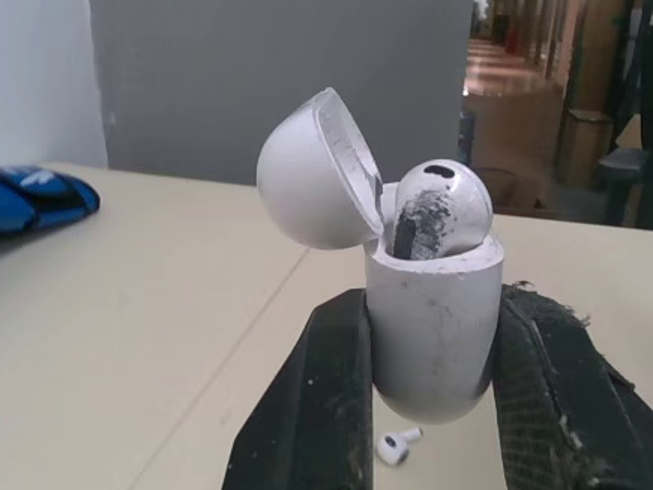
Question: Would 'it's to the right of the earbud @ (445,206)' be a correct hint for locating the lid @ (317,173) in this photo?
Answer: no

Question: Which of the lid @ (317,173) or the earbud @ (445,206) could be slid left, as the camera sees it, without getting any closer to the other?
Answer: the lid

